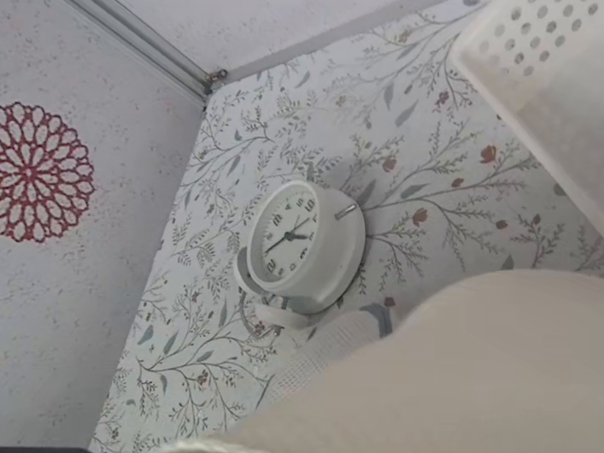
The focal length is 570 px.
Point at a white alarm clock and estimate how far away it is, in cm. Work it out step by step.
Location: (297, 261)
Opposite edges: (267, 320), (333, 190)
Span in pixels = √((333 - 267)² + (320 - 190)²) = 146 px
True span ≈ 12.6 cm
Distance from the camera = focal length · true span / span in pixels = 570 · 12.6 / 146 = 49.2 cm
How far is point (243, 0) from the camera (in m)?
0.742
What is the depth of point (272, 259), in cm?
54.3
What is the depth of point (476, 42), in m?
0.419
